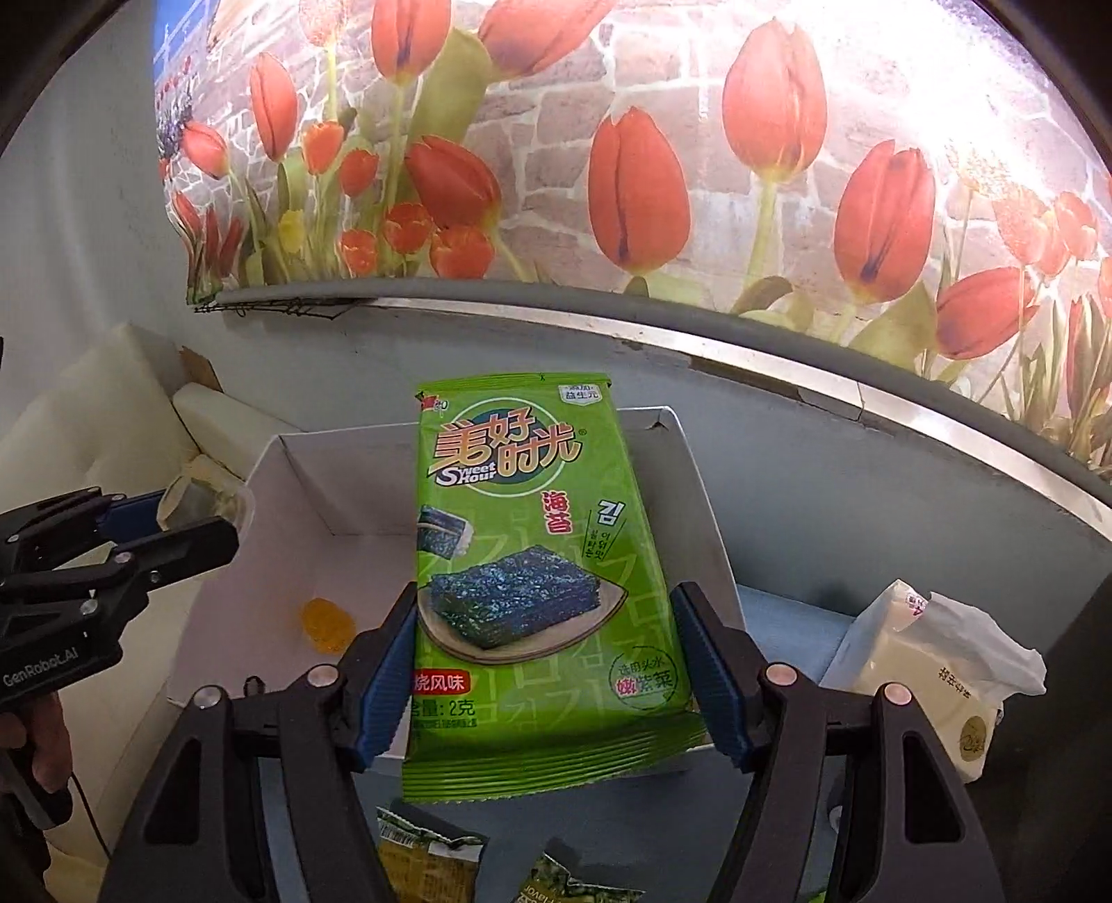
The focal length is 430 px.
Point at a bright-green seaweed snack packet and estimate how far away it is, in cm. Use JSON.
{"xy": [550, 675], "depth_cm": 9.5}
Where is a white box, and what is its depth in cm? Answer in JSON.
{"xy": [333, 525], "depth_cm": 34.2}
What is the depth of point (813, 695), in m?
0.06
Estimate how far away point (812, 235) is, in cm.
17.0
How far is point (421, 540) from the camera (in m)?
0.12
